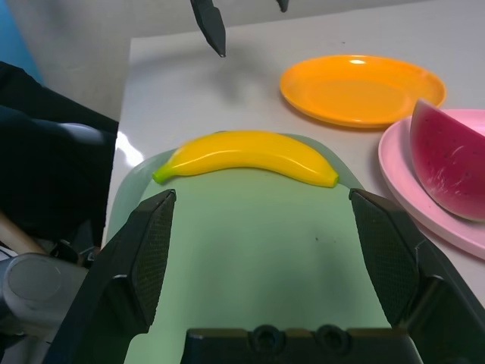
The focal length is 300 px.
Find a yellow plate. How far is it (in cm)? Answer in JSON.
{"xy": [356, 91], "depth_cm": 38.4}
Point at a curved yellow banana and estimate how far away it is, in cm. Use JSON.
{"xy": [275, 152], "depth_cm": 26.9}
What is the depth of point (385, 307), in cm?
9.5
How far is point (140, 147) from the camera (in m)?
0.333
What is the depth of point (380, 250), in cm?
10.1
